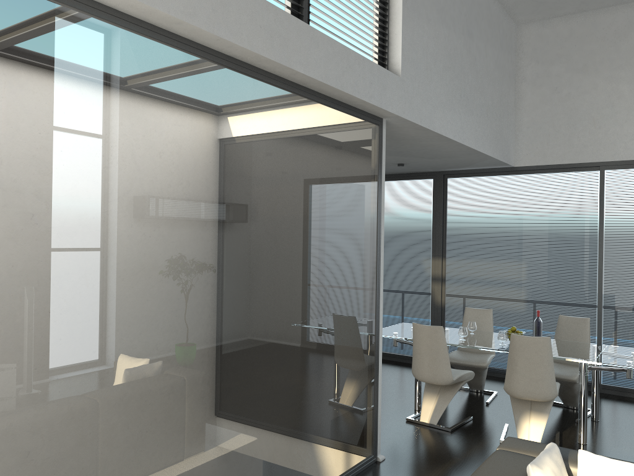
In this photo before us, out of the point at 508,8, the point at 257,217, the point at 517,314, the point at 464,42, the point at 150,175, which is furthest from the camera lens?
the point at 517,314

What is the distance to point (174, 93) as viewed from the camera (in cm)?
260

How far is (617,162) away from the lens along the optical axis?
20.8 ft

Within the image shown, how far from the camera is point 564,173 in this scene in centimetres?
669

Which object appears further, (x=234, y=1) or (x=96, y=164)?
(x=234, y=1)

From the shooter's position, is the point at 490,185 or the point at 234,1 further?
the point at 490,185

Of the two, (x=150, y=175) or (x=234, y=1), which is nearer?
(x=150, y=175)

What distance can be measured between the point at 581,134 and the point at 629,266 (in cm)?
163

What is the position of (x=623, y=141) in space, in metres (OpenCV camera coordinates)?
(3.52, -1.11, 6.32)

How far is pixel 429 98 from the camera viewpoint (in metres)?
4.71

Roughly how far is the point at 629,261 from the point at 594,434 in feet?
7.30

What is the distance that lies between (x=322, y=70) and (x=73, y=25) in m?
1.56

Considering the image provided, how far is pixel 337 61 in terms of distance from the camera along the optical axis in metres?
3.49

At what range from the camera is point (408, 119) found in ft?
14.3

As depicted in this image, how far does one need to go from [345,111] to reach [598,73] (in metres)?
4.20

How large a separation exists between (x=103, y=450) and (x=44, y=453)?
0.26 m

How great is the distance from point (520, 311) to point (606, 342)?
1.01 m

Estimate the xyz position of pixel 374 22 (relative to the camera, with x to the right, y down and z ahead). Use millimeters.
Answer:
(441, -1661, 4226)

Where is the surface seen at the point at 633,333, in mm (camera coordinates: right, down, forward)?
(3594, 1081, 6244)

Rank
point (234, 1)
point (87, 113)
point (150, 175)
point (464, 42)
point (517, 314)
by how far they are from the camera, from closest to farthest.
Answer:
point (87, 113), point (150, 175), point (234, 1), point (464, 42), point (517, 314)

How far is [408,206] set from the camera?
25.7 ft

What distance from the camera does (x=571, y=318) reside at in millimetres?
5855

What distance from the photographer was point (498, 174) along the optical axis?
23.4 feet
